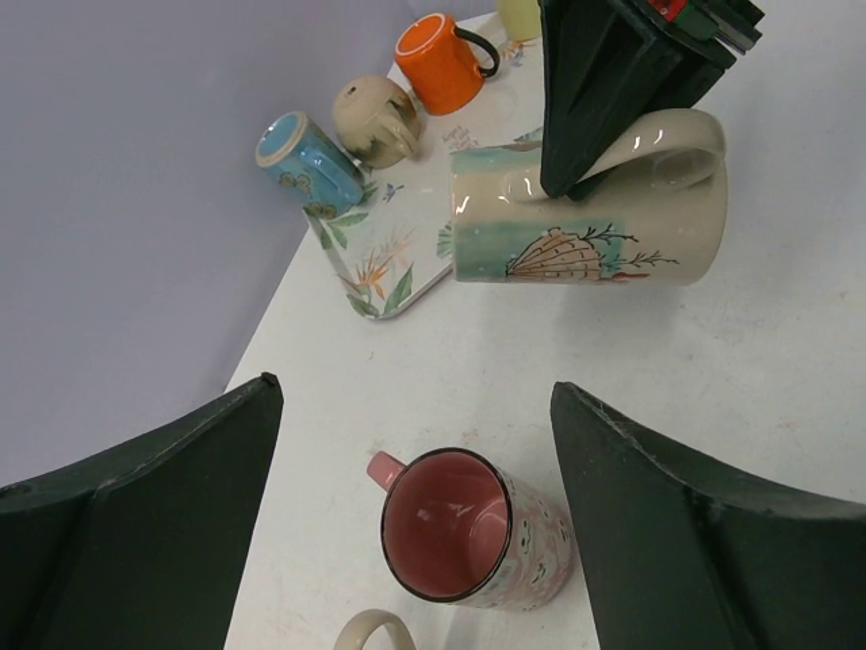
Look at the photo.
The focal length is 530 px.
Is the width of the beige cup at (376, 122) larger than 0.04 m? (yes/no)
yes
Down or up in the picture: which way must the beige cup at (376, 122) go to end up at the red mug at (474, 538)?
down
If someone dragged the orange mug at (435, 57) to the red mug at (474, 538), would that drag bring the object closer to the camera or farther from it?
closer
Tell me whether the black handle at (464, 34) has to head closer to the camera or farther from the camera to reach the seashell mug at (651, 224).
closer
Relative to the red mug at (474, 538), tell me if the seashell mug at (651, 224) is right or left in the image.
right
